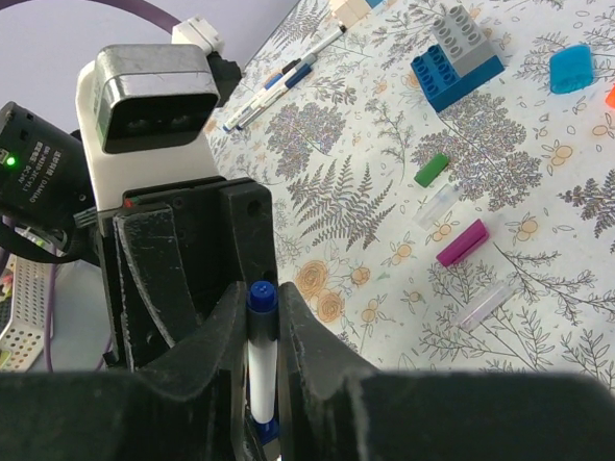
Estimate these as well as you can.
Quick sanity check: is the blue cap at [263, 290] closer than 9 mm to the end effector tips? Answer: no
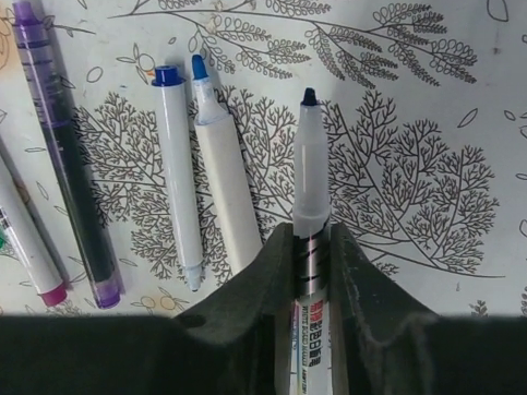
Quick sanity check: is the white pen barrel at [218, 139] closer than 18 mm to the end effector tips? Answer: no
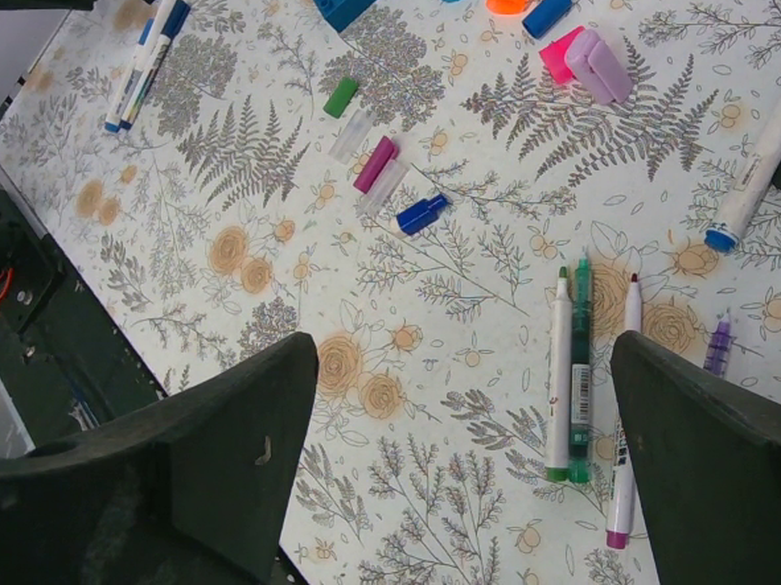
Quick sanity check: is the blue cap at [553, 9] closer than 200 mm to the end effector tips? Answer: no
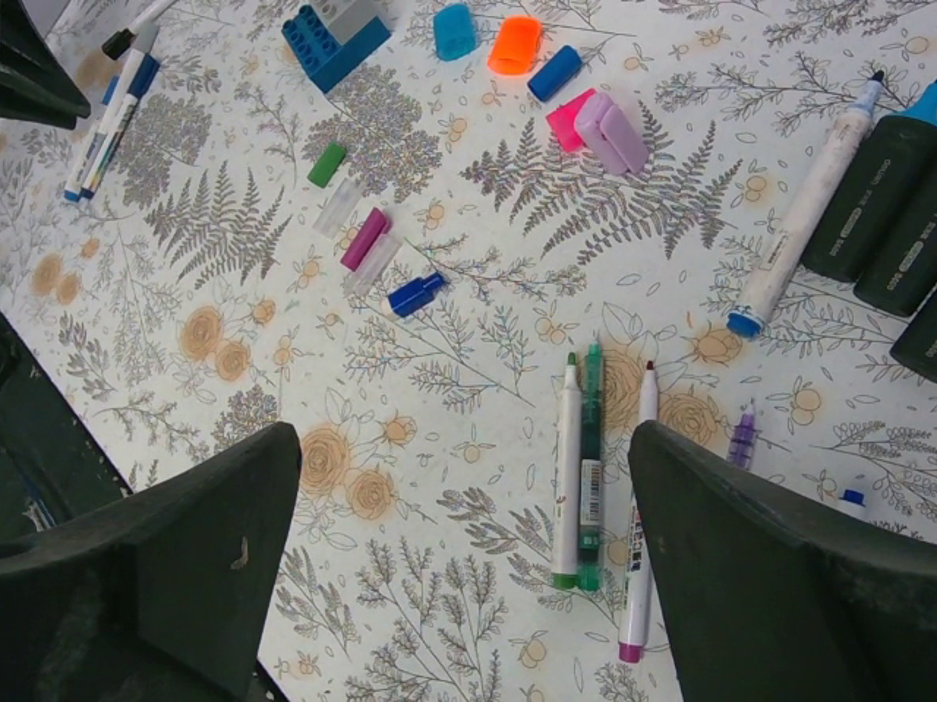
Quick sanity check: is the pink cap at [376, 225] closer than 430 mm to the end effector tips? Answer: yes
